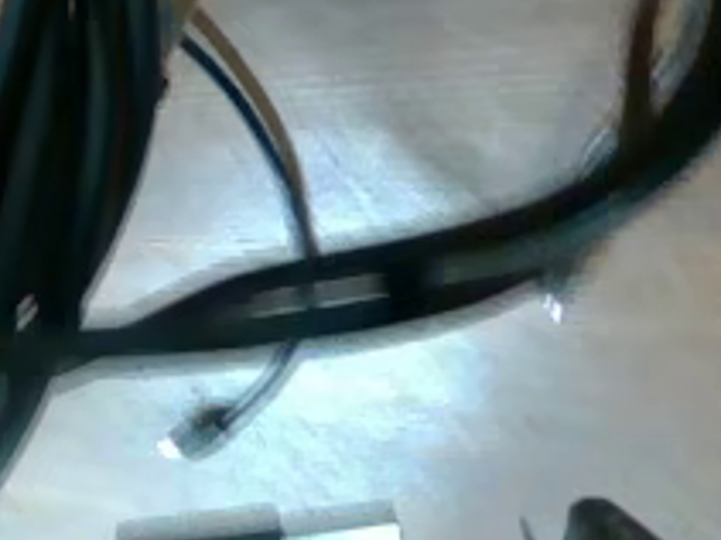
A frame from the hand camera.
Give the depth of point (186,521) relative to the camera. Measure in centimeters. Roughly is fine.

38 centimeters

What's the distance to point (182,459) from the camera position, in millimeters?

358 millimeters

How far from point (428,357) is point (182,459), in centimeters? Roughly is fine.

12 centimeters

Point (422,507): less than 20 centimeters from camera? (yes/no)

no

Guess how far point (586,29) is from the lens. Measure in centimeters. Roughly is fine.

20 centimeters

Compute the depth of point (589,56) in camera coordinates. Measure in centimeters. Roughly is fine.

20 centimeters

